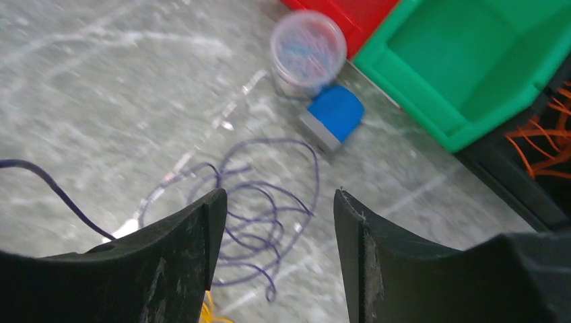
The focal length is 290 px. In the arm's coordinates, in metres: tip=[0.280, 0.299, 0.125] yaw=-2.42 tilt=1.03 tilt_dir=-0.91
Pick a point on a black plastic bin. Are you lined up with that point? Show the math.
Black plastic bin: pixel (536, 196)
Spot straight below the gripper: (273, 201)
Offset right in the image: about 0.221 m
Offset up in the image: about 0.003 m
Image right, in the arm's axes = (cos(yaw), sin(yaw)) = (cos(-2.42), sin(-2.42)) = (-0.751, -0.661)
Image up, in the arm's axes = (-sin(yaw), cos(yaw)) = (0.661, -0.751)
Move = offset right * image right + offset up * image up = 0.221 * (-0.751, -0.661) + 0.003 * (0.661, -0.751) = (-0.164, -0.148) m
Goal = tip + move = (0.280, 0.299) + (-0.164, -0.148) = (0.116, 0.151) m
Distance to move = sqrt((-0.164)^2 + (-0.148)^2) = 0.221 m
Lined up (within 0.02 m)? 0.221 >= 0.02, so no
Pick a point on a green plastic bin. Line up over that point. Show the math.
Green plastic bin: pixel (462, 57)
Spot straight below the gripper: (273, 201)
Offset right in the image: about 0.192 m
Offset up in the image: about 0.145 m
Image right, in the arm's axes = (cos(yaw), sin(yaw)) = (cos(-2.42), sin(-2.42)) = (-0.751, -0.661)
Image up, in the arm's axes = (-sin(yaw), cos(yaw)) = (0.661, -0.751)
Move = offset right * image right + offset up * image up = 0.192 * (-0.751, -0.661) + 0.145 * (0.661, -0.751) = (-0.048, -0.236) m
Goal = tip + move = (0.280, 0.299) + (-0.048, -0.236) = (0.232, 0.063) m
Distance to move = sqrt((-0.048)^2 + (-0.236)^2) = 0.241 m
Lined up to begin with (within 0.02 m)? 0.241 >= 0.02, so no
